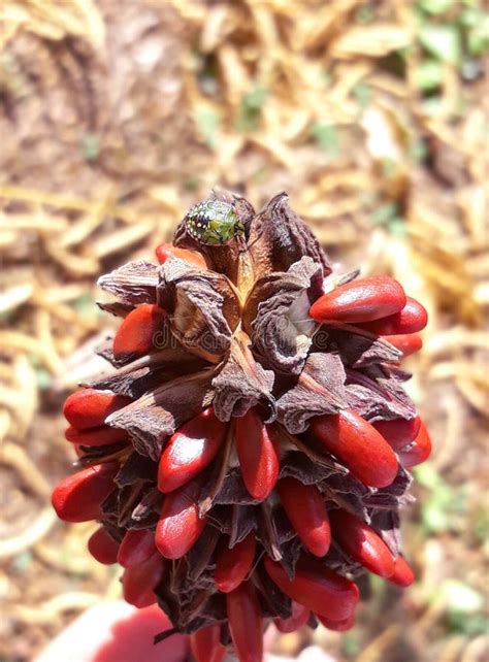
Not the pixel distance, the real one: how far is the red seed @ (x=360, y=301) from the green shield bug @ (x=214, y=223)? Reply in plain English. Around 2.3 cm.
How long do you think the red seed @ (x=360, y=301) is? Reply in plain English. Approximately 1.3 cm.
The red seed @ (x=360, y=301) width? Reply in plain English. It measures about 0.5 cm.
From the camera, how far is the red seed @ (x=360, y=301)? Reply in plain English. Its depth is about 15.2 cm.
